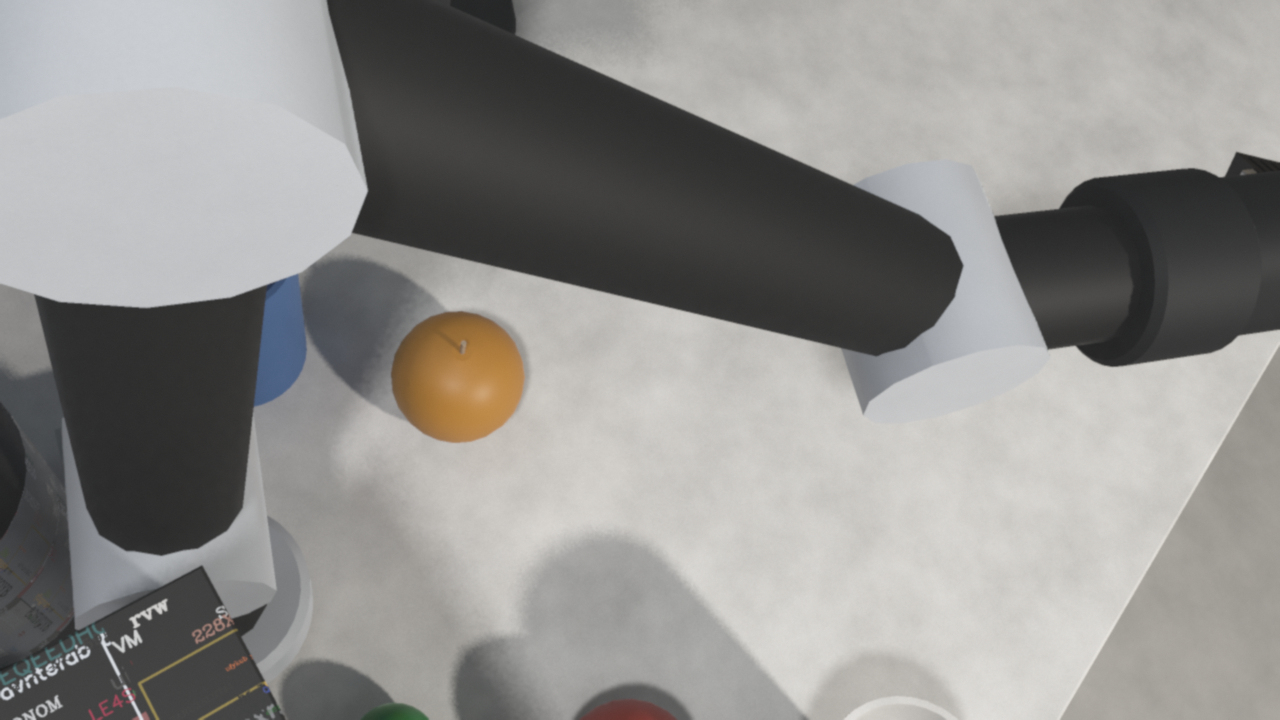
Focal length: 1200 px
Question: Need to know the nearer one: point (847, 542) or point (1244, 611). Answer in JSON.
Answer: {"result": "point (847, 542)"}

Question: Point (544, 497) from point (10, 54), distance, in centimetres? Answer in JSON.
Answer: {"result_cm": 46.6}

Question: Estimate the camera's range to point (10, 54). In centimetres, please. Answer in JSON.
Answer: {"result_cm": 16.3}

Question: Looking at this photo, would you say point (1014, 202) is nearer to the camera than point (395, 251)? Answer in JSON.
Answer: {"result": false}

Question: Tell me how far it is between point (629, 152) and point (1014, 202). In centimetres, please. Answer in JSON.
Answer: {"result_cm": 55.1}

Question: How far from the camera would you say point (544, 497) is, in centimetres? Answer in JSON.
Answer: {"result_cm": 61.4}

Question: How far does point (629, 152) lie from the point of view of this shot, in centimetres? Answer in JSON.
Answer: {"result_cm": 26.1}

